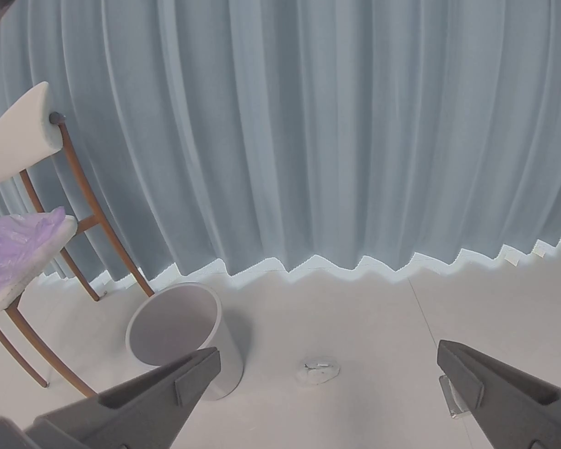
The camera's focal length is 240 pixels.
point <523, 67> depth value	355 mm
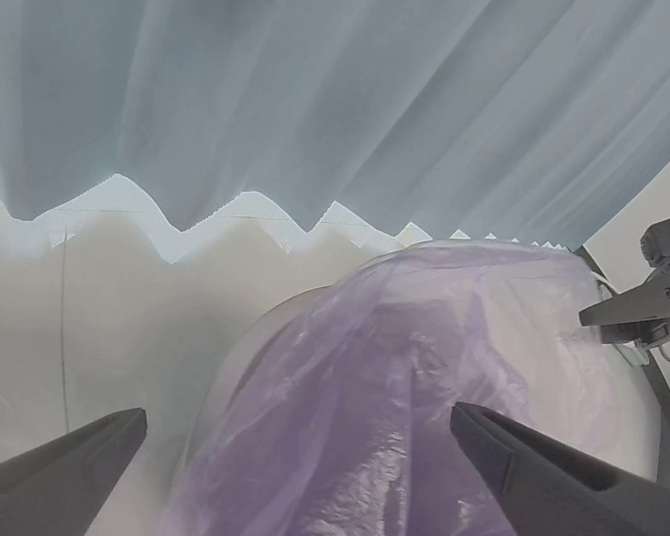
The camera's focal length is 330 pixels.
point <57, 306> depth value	282 mm
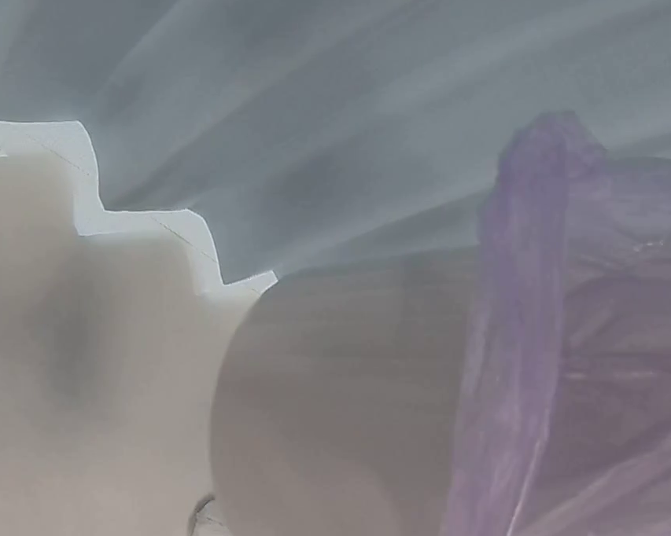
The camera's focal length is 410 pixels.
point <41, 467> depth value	307 mm
